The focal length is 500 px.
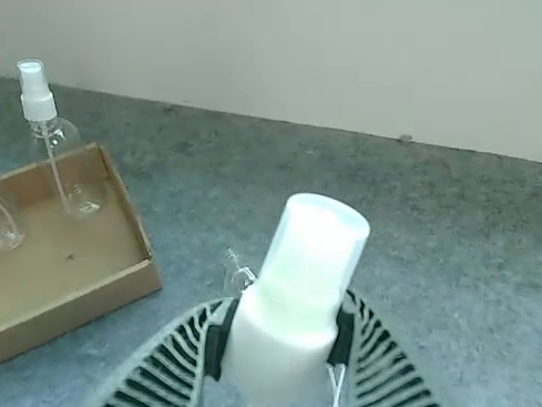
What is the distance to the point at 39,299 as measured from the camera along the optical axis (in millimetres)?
419

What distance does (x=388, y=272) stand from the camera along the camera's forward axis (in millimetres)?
424

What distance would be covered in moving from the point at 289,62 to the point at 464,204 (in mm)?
217

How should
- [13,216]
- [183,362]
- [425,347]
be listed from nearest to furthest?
[183,362] < [425,347] < [13,216]

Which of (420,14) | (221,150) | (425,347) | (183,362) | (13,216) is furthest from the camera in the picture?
(221,150)

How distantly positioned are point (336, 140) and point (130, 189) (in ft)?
0.70

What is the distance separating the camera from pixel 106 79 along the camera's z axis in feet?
1.86

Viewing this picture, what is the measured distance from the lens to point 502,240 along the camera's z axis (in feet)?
1.44

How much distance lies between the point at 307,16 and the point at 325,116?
0.11m

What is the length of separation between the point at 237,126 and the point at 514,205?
29.1cm

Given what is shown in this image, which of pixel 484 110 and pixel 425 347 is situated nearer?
pixel 425 347

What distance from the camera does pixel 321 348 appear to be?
4.50 inches

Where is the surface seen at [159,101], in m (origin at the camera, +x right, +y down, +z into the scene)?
(-0.125, -0.114, 0.571)

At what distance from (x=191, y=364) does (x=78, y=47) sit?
0.52 meters

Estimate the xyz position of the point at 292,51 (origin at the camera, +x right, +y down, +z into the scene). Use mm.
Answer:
(20, -145, 478)

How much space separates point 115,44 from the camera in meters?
0.53

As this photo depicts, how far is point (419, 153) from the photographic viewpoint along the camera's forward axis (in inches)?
19.83

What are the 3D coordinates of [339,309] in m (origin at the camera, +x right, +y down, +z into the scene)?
(0.017, 0.026, 0.119)

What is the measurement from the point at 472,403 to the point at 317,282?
304mm

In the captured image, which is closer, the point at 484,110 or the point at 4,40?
the point at 484,110

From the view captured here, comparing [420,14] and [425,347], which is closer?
[425,347]

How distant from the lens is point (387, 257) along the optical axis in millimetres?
433

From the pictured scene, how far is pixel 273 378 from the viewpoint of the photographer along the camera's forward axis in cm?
11.6
